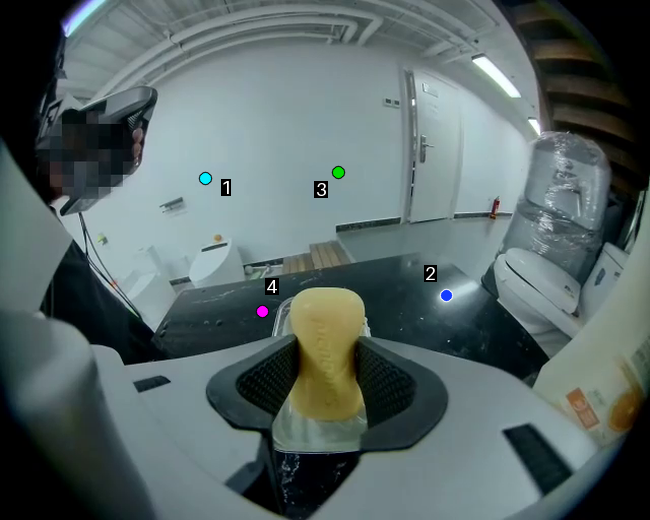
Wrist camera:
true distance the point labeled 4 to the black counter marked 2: 0.25 m
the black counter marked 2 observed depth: 0.18 m
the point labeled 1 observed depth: 1.22 m
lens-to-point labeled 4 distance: 0.19 m
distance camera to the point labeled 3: 1.49 m
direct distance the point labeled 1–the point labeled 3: 1.40 m
